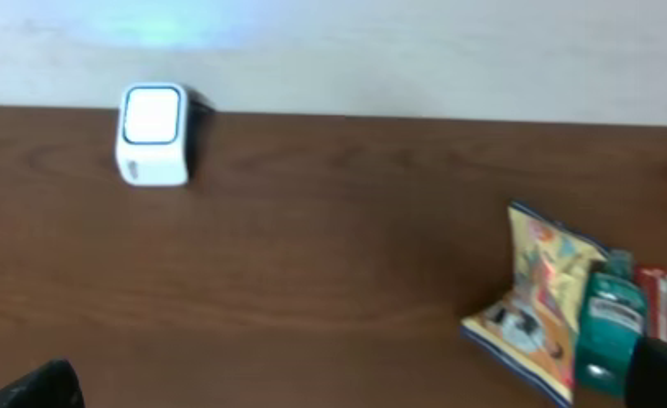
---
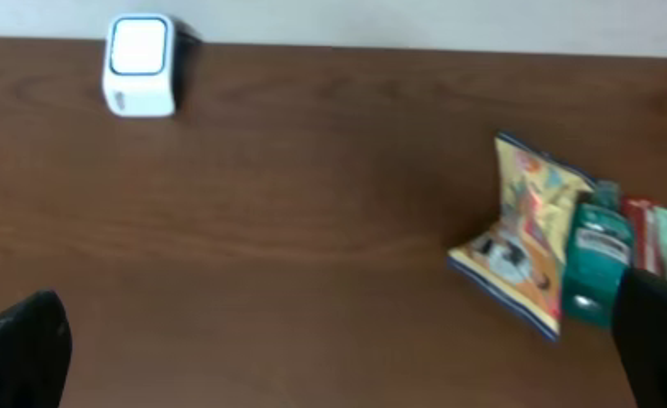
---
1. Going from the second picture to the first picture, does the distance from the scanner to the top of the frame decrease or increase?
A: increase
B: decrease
A
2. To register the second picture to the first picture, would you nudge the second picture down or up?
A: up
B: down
B
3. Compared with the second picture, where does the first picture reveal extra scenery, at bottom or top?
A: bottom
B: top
B
